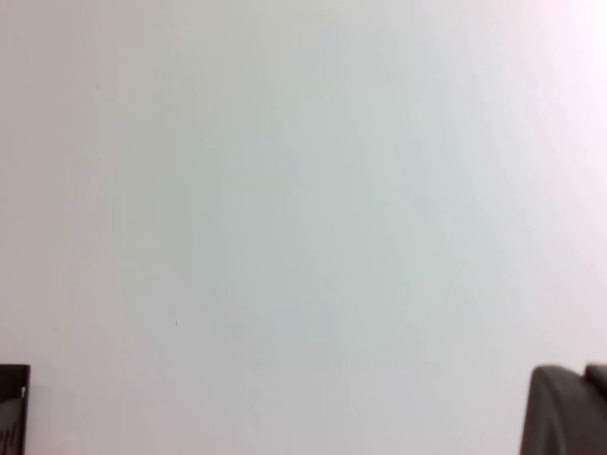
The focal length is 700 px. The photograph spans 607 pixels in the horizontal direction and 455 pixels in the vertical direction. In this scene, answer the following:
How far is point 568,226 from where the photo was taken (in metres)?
0.477

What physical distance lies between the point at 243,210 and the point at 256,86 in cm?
8.7

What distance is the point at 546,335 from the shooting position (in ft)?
1.516

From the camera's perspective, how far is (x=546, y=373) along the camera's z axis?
111 millimetres

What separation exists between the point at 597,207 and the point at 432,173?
0.114m

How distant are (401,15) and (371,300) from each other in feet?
0.664

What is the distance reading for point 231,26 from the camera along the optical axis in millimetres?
483

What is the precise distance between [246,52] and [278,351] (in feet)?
0.668

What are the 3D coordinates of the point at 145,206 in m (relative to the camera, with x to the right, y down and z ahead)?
(-0.103, -0.014, 0.454)

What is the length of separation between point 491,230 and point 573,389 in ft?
1.247

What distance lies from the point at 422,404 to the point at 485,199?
143 millimetres

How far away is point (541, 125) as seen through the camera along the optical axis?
0.489 metres

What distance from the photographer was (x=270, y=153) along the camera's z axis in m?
0.467

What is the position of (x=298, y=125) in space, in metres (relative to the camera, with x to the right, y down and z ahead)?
(-0.004, -0.069, 0.473)

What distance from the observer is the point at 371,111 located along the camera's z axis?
479 millimetres

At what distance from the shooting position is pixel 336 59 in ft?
1.588

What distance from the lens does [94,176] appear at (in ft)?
1.493

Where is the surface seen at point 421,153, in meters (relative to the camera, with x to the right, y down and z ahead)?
(0.080, -0.051, 0.477)
